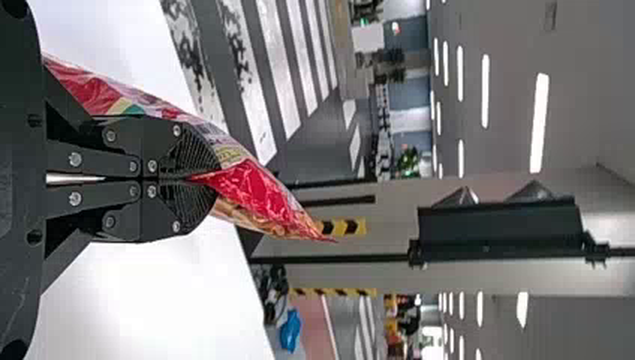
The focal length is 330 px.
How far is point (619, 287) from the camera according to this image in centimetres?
223.8

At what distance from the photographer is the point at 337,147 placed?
583.8 cm

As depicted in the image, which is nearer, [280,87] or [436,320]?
[280,87]

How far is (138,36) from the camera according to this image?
48.9cm

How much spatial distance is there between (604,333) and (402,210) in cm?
216.8

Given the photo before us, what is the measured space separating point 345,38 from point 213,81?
548.0 centimetres

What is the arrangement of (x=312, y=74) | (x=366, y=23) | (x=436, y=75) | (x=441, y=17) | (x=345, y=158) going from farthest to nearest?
(x=436, y=75) → (x=441, y=17) → (x=366, y=23) → (x=345, y=158) → (x=312, y=74)

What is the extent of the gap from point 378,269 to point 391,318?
341.14 inches

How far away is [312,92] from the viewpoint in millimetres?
4411

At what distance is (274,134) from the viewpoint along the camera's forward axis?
2.995 m

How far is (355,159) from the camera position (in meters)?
7.931

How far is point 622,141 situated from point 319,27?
13.371 feet

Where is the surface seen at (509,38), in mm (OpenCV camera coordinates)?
(2651, -1934, 4439)

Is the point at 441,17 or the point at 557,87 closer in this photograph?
the point at 557,87

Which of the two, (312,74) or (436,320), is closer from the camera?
(312,74)

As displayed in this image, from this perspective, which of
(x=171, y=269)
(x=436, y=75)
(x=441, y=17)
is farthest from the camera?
(x=436, y=75)

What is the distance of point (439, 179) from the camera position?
298.5cm

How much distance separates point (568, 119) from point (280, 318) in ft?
10.599

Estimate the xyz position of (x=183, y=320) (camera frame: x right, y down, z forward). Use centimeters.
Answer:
(-22.2, 23.4, 53.3)

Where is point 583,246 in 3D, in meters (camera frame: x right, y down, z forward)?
(1.254, 0.322, 1.518)

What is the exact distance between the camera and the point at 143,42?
0.497 m

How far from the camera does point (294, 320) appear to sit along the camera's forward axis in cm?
282.8

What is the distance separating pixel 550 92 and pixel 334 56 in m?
3.795
